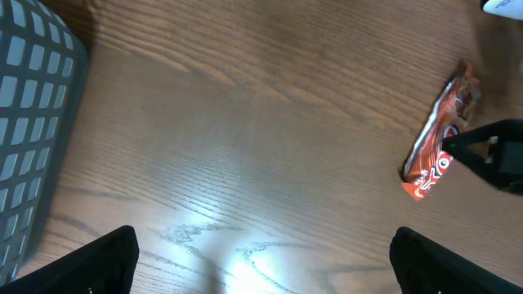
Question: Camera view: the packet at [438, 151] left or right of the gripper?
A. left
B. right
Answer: B. right

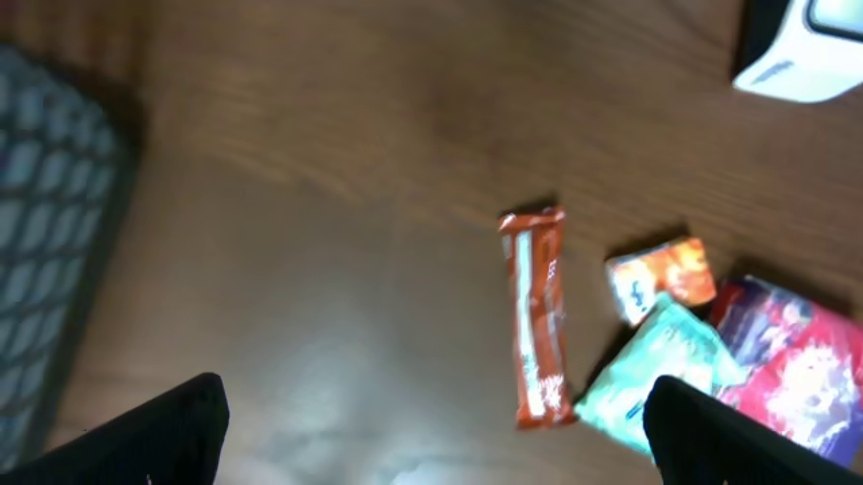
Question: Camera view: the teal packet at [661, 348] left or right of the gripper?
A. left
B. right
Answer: B. right

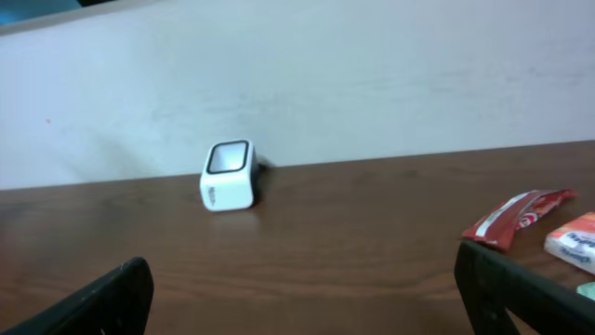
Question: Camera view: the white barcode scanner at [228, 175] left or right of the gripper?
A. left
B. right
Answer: A. left

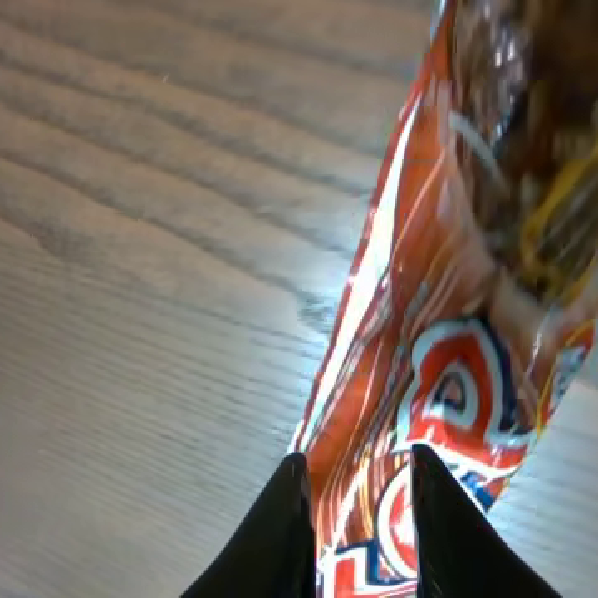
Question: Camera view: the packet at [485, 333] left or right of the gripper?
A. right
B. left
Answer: A. right

